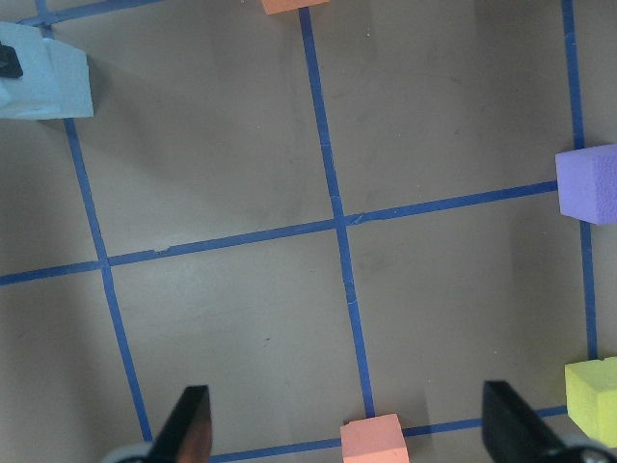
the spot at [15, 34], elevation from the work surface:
3.1 inches
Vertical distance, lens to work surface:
17.3 inches
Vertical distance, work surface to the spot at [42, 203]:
0.0 inches
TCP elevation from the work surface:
11.5 inches
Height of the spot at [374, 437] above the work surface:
1.5 inches
